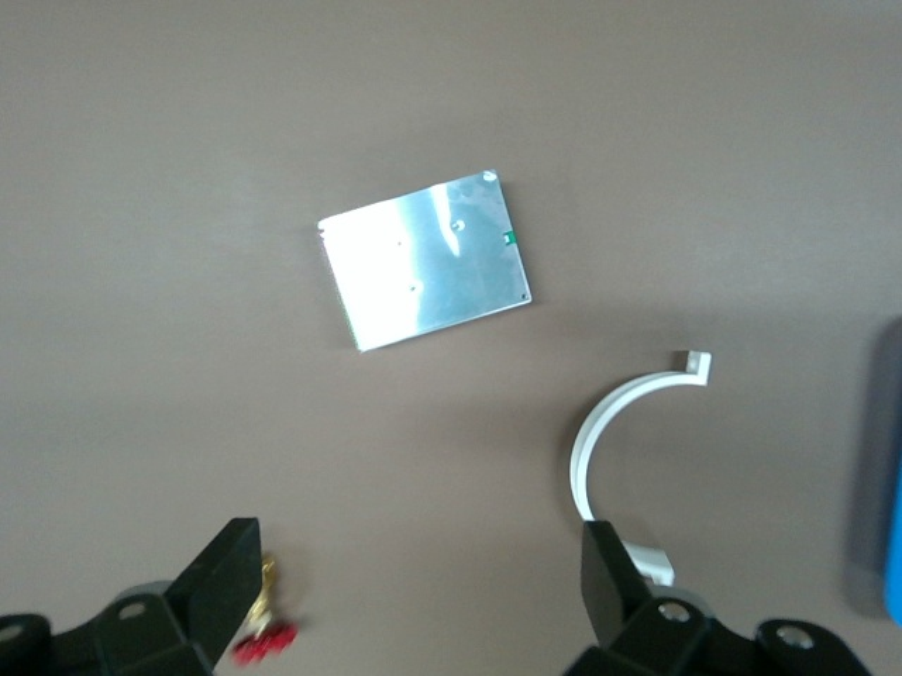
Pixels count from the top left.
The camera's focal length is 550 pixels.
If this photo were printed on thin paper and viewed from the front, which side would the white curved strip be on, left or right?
Right.
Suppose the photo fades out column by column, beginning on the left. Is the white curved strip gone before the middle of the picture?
No.
